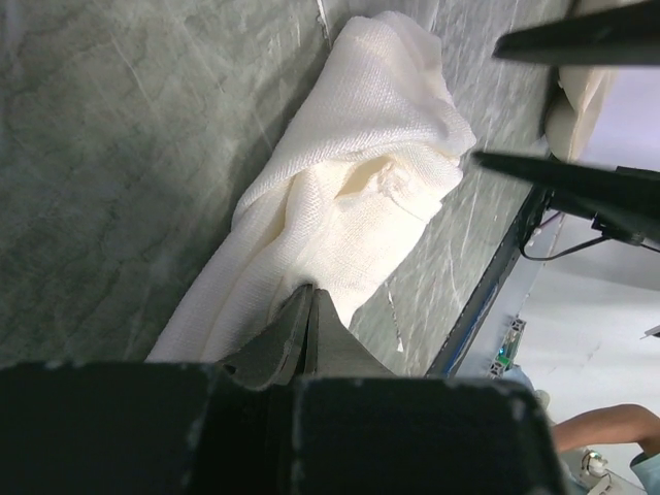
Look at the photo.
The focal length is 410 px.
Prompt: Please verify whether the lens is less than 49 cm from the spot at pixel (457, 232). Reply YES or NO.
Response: YES

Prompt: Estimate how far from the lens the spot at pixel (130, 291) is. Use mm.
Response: The camera is 99 mm from the spot at pixel (130, 291).

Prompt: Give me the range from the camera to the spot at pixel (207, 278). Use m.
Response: Roughly 0.112 m.

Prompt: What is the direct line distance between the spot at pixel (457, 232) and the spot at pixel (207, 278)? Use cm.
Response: Roughly 23.5 cm in a straight line.

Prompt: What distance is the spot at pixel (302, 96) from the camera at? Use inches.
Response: 4.8 in, roughly.

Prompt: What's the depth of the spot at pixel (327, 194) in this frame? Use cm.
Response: Roughly 12.3 cm from the viewpoint.

